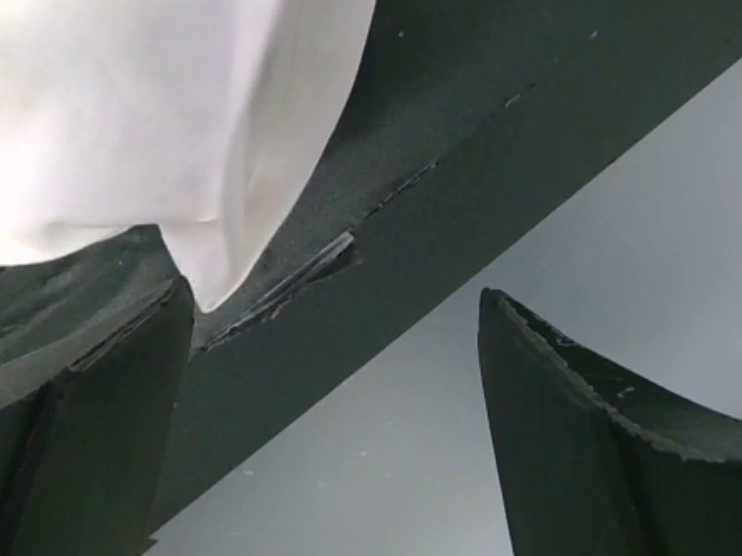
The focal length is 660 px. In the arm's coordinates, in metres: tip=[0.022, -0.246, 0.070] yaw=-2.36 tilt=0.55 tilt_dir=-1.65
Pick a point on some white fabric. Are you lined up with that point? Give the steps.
White fabric: at (99, 17)
Going straight down, the gripper lands at: (264, 199)
Offset right in the picture ~ -0.035 m
Offset up in the picture ~ 0.053 m
Picture right, in the arm's axes = (cos(yaw), sin(yaw)) = (cos(-2.36), sin(-2.36)) = (-0.710, -0.704)
Picture up, in the arm's axes = (-sin(yaw), cos(yaw)) = (0.704, -0.710)
Move = offset right * picture right + offset up * picture up = -0.035 * (-0.710, -0.704) + 0.053 * (0.704, -0.710) = (0.062, -0.013) m
Goal = tip + move = (0.022, -0.246) + (0.062, -0.013) = (0.084, -0.259) m
Length of the move = sqrt(0.062**2 + (-0.013)**2) = 0.063 m
Lined up (within 0.02 m)? 0.063 >= 0.02, so no
